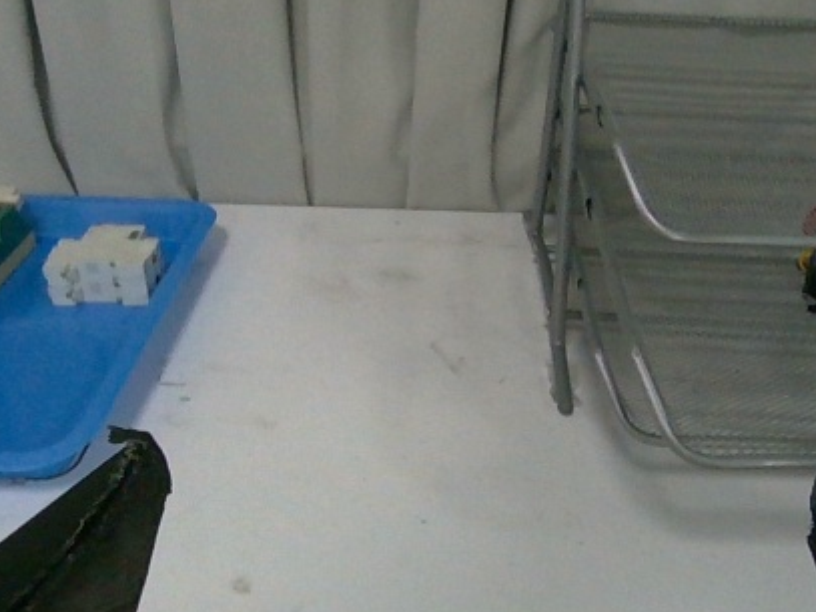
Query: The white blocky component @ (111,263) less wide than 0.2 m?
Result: Yep.
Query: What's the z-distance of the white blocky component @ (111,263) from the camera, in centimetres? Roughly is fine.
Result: 58 cm.
